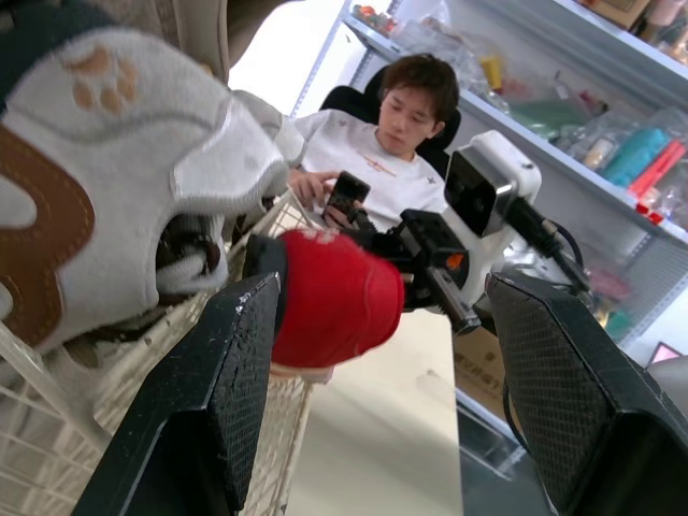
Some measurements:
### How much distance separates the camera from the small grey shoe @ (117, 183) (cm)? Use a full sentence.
From the viewpoint of this photo, the small grey shoe @ (117, 183) is 10.9 cm away.

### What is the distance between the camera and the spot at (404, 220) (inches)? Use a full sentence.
The estimated depth of the spot at (404, 220) from the camera is 10.2 in.

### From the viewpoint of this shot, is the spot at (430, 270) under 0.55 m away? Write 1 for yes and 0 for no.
1

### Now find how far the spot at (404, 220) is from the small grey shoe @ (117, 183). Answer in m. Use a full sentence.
A straight line from the small grey shoe @ (117, 183) to the spot at (404, 220) would be 0.177 m long.

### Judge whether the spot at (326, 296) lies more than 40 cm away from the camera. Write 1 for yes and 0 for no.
0

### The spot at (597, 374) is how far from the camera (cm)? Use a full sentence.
Relative to the camera, the spot at (597, 374) sits at a depth of 6.2 cm.

